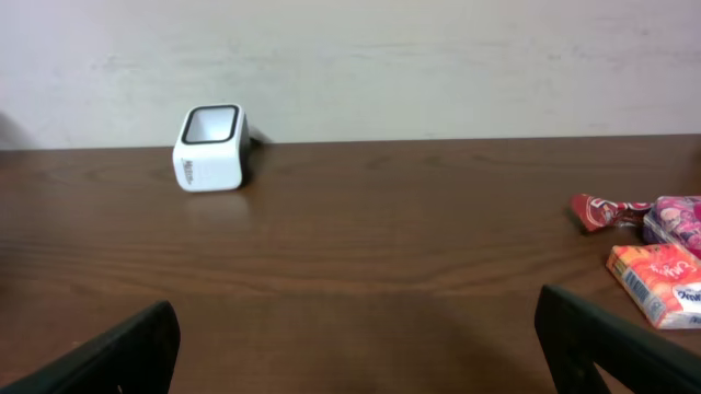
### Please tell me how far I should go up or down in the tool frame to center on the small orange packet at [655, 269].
It's 11 cm down.

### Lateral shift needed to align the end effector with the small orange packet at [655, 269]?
25 cm to the right, approximately.

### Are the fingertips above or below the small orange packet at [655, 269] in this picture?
The fingertips appear below the small orange packet at [655, 269] in the picture.

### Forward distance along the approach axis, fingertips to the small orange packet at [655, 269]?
17 cm forward.

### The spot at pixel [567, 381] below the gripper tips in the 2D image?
Yes.

